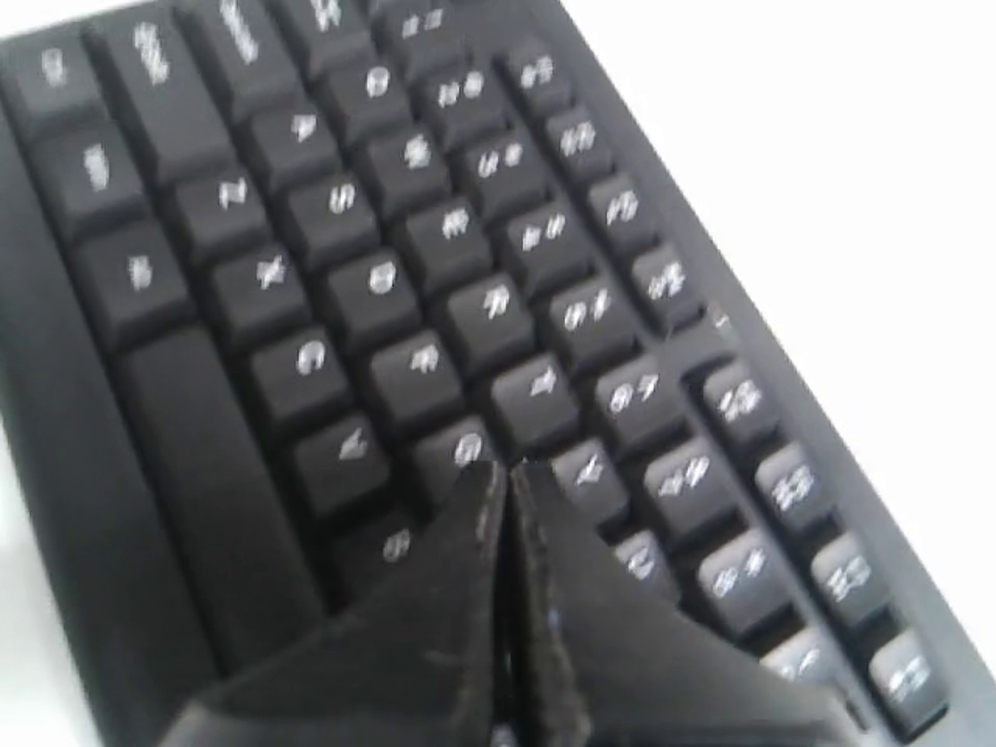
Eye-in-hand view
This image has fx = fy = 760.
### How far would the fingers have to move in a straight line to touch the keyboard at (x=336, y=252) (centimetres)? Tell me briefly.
The keyboard is 7.1 centimeters away.

